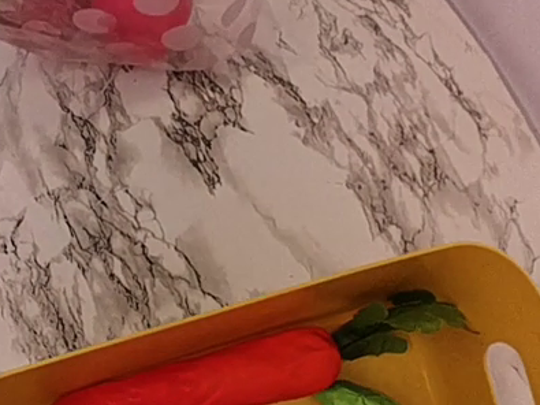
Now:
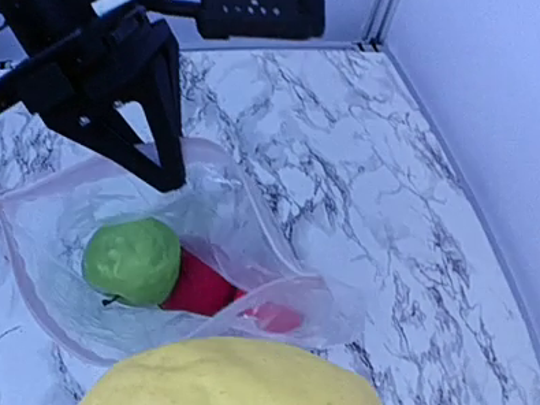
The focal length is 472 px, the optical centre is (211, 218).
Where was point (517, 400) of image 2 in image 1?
[498, 140]
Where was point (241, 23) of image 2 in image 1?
moved
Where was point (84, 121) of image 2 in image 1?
moved
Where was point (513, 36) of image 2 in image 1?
out of view
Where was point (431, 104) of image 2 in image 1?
out of view
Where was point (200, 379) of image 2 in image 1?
moved
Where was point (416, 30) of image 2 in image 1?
out of view
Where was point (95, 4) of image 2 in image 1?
out of view
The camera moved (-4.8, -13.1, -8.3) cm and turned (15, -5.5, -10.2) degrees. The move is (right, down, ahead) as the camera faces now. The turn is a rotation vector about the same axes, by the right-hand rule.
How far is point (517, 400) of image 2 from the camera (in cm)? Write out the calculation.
Match in image 1: (498, 140)
Lens distortion: too large to triangulate
Estimated depth ≈ 42.7 cm
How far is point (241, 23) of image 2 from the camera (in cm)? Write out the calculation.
Match in image 1: it moved, so can't triangulate
Estimated depth ≈ 18.1 cm
